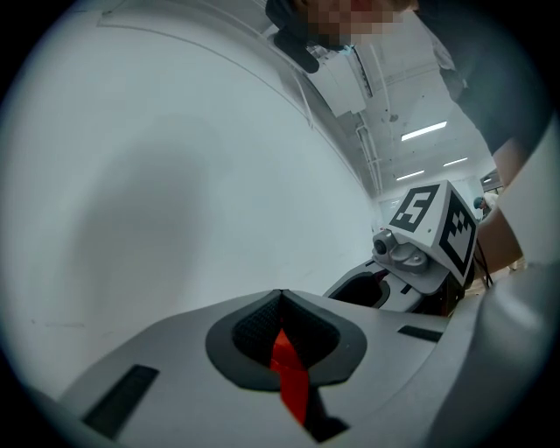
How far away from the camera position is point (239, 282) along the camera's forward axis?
29.2 centimetres

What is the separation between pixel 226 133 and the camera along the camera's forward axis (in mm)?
350

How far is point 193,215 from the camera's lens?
25.1 centimetres

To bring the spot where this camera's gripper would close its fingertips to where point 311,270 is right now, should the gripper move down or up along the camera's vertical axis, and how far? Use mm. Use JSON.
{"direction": "down", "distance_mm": 135}

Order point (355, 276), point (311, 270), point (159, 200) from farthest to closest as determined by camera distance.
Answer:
1. point (311, 270)
2. point (159, 200)
3. point (355, 276)

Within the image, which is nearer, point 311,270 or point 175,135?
point 175,135

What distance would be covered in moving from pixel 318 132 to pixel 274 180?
1.09m

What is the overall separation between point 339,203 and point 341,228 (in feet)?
0.78

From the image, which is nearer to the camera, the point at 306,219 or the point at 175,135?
the point at 175,135

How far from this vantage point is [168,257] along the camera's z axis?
7.85 inches

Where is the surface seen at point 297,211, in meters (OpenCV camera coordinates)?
(0.069, -0.056, 0.530)

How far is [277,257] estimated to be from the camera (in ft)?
1.31

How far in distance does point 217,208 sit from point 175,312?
0.24 m

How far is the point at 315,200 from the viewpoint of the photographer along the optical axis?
68.1 cm

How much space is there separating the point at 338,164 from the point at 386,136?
3.08m

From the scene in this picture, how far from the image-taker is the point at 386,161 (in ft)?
11.86

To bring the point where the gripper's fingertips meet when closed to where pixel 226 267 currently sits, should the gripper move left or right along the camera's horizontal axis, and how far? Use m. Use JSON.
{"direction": "left", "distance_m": 0.129}

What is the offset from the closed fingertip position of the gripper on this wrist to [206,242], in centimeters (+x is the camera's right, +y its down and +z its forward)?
(-16.5, -1.6, 14.9)

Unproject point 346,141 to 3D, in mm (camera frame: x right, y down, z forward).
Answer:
(1621, -2040, 2695)

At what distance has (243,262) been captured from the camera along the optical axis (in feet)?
1.03

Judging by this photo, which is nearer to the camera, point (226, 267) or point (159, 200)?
point (159, 200)

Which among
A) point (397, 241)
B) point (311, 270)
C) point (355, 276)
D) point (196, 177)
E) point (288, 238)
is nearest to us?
point (397, 241)

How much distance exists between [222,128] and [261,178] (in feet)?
0.69

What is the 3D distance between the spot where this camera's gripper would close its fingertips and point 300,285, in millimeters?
380

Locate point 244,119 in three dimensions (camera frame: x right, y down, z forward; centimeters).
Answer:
(-13.6, -40.8, 42.1)

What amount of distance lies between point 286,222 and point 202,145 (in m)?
0.35

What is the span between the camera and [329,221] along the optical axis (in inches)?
30.04
